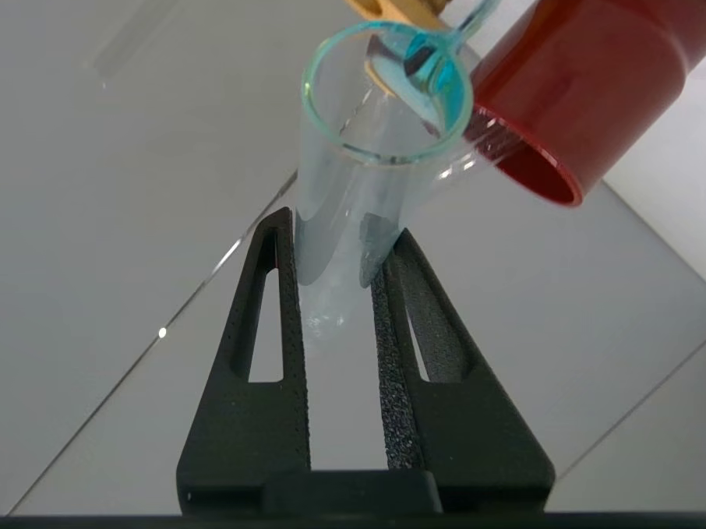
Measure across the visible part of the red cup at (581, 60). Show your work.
True size ≈ 7.3 cm
Endpoints: (527, 11), (651, 123)
Apparent size = sqrt((651 - 527)^2 + (123 - 11)^2) = 167 px
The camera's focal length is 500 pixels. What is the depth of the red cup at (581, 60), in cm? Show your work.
Depth = focal length * true size / apparent size = 500 * 7.3 / 167 = 21.9 cm
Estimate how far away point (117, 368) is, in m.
0.487
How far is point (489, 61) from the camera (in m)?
0.229
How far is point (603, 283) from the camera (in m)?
0.476
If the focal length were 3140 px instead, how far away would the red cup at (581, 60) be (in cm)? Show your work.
Depth = focal length * true size / apparent size = 3140 * 7.3 / 167 = 137.3 cm
